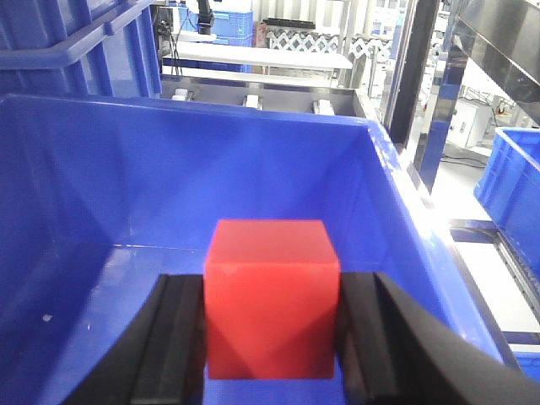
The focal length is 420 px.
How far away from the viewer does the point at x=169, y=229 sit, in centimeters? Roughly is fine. about 45cm
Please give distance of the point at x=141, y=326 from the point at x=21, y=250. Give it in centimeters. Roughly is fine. about 38cm
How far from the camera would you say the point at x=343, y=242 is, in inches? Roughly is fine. about 16in
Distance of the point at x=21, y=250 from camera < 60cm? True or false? true
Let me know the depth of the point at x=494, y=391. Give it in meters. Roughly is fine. about 0.06m
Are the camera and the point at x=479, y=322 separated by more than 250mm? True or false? false
